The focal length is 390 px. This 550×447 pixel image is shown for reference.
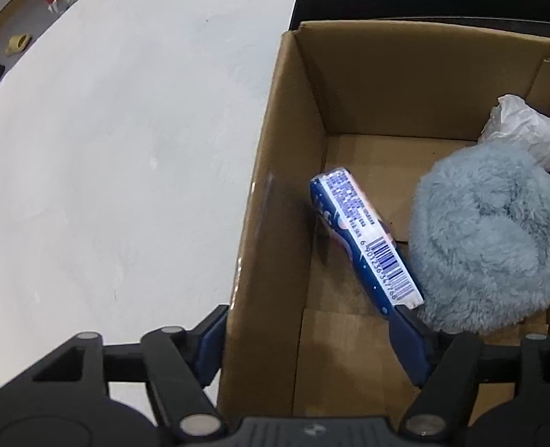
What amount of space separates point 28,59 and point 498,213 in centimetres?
62.2

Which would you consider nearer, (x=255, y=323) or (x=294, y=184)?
(x=255, y=323)

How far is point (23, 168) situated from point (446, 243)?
0.42 m

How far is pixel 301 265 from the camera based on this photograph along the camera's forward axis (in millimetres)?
194

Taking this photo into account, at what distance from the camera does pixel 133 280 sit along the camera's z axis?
25.7cm

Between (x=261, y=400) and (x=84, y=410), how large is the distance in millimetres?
101

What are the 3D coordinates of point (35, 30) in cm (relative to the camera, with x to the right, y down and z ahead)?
(-118.8, -91.6, 141.8)

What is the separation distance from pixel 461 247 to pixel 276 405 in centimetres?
10.9

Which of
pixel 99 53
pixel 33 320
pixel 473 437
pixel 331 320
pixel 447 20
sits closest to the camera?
pixel 473 437

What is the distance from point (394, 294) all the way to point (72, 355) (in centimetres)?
12.0

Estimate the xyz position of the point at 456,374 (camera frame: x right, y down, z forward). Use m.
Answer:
(0.039, 0.033, 0.072)

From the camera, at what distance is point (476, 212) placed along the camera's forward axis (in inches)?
5.29

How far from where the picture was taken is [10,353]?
0.925 ft

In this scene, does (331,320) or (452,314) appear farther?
(331,320)

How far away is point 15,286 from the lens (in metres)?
0.30

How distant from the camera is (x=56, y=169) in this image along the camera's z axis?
334mm

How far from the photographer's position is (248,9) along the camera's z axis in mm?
319

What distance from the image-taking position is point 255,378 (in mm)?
143

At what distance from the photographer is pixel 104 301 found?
26.0 centimetres

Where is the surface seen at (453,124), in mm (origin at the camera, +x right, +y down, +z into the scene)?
(100, -56, 195)

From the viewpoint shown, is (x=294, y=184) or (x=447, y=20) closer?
(x=294, y=184)

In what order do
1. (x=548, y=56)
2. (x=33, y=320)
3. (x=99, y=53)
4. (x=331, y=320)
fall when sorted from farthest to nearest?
(x=99, y=53) > (x=33, y=320) > (x=331, y=320) > (x=548, y=56)

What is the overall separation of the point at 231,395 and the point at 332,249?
0.11 metres
